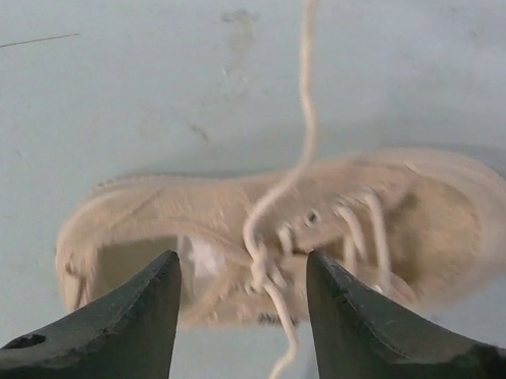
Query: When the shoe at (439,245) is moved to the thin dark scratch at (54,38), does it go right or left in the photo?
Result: left
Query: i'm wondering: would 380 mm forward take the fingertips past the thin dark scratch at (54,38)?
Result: yep
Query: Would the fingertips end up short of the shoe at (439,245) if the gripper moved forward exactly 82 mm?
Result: nope
